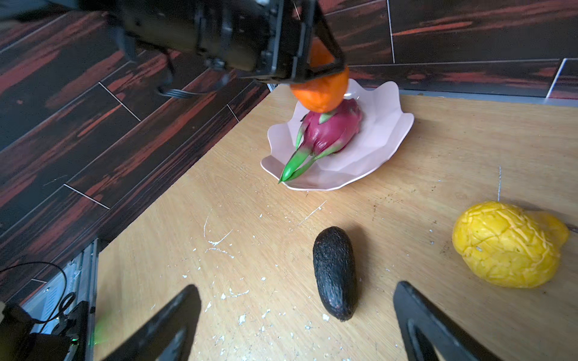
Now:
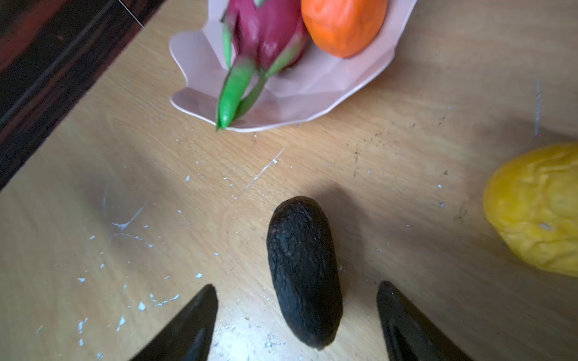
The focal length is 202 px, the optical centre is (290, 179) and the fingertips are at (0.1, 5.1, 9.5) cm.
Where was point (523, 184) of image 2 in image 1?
[462, 223]
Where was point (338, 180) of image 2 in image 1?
[362, 222]
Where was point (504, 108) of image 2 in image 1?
[476, 182]
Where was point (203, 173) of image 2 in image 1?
[271, 213]
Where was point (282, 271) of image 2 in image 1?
[321, 265]
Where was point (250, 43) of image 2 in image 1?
[310, 140]
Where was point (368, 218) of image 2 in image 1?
[380, 248]
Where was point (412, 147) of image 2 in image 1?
[412, 204]
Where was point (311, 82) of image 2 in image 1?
[346, 162]
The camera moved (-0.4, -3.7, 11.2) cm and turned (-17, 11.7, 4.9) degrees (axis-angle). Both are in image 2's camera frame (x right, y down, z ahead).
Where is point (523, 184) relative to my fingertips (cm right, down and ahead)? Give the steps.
Match in image 1: (462, 223)
Lens distortion: small
With the camera's turn undone = (462, 223) rotated by (17, -11.7, -4.9) degrees = (400, 149)
Disparity in x = 400 - 523 = -123 px
Pixels from centre = 400 - 290 = 110 px
Depth = (focal length · move right - pixels from centre · move ahead) / disparity = (202 · (-0.4) - 110 · 11.2) / (-123) = (-80.8 - 1232) / (-123) = -1312.8 / (-123) = 10.7 cm
Right of the camera = (x - centre x) · depth / focal length = (523 - 290) · 10.7 / 202 = 12.3 cm
Down from the camera = (y - centre y) · depth / focal length = (184 - 179) · 10.7 / 202 = 0.3 cm
Offset = (right, down, depth) - fingertips = (12.3, 0.3, 10.7) - (0.1, 5.1, 9.5) = (12.2, -4.8, 1.2) cm
Between the fingers? no
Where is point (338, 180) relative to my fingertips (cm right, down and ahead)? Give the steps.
Match in image 1: (362, 222)
Lens distortion: small, but non-square pixels can throw off triangulation
Depth ≈ 18.7 cm
Right of the camera = (x - centre x) · depth / focal length = (338 - 290) · 18.7 / 202 = 4.4 cm
Down from the camera = (y - centre y) · depth / focal length = (180 - 179) · 18.7 / 202 = 0.1 cm
Offset = (right, down, depth) - fingertips = (4.4, 0.1, 18.7) - (0.1, 5.1, 9.5) = (4.3, -5.0, 9.2) cm
Between the fingers? no
